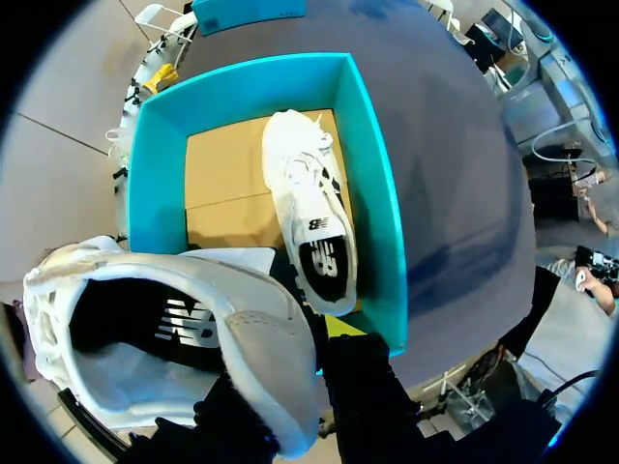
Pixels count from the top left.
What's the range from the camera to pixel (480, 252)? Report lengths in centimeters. ~33.1 cm.
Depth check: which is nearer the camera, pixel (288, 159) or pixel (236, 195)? Pixel (288, 159).
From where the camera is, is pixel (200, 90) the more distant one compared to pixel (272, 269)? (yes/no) Yes.
